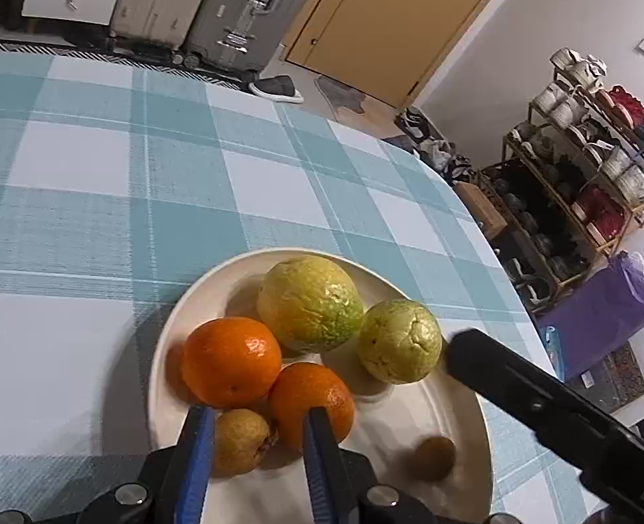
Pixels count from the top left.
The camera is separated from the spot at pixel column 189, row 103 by 32.4 centimetres.
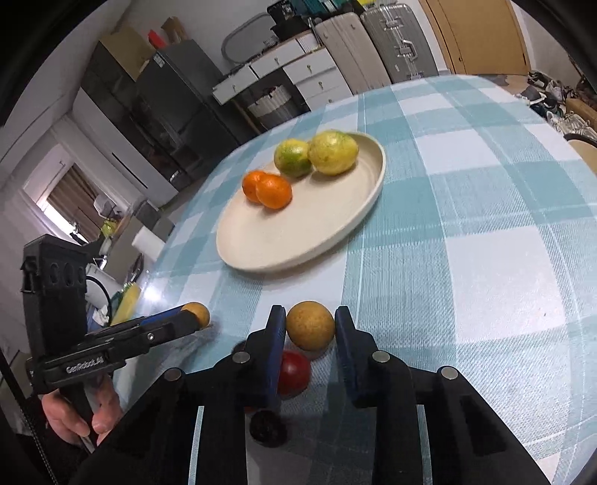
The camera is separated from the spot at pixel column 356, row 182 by 21.5 centimetres.
